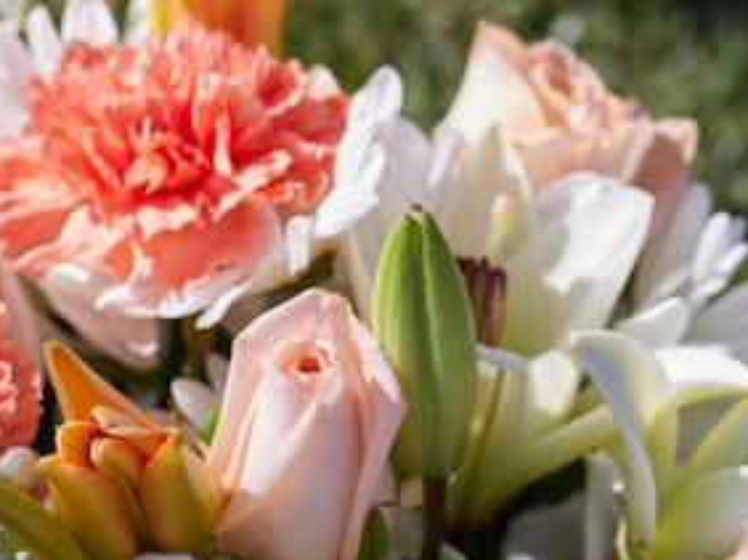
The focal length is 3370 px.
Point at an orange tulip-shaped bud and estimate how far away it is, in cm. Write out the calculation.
Position in the image: (123, 473)
Edges: (46, 346), (176, 550)
Size in the image = √((176 - 46)² + (550 - 346)²) = 242 px
True size ≈ 4.4 cm
Distance = focal length × true size / size in the image = 3370 × 4.4 / 242 = 61.3 cm
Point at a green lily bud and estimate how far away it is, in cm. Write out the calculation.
Position in the image: (428, 346)
Edges: (412, 208), (441, 479)
Size in the image = √((441 - 412)² + (479 - 208)²) = 273 px
True size ≈ 5.0 cm
Distance = focal length × true size / size in the image = 3370 × 5.0 / 273 = 61.7 cm
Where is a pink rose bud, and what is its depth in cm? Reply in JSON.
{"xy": [303, 439], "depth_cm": 60.6}
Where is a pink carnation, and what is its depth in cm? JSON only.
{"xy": [163, 163], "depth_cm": 64.3}
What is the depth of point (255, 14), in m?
0.701
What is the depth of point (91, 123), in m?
0.650
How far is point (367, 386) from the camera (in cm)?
61.3
